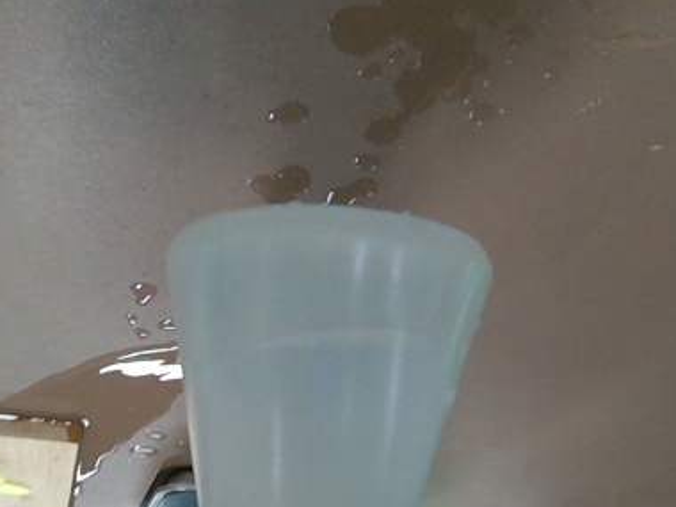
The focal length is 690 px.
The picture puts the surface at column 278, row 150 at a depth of 272 mm.
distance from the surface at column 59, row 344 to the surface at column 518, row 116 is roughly 268 mm
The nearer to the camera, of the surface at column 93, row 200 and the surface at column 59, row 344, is the surface at column 93, row 200.
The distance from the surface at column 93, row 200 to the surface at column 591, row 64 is 201 mm.
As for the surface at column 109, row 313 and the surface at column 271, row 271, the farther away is the surface at column 109, row 313.
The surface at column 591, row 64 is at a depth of 247 mm.
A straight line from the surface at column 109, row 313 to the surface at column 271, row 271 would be 266 mm long.
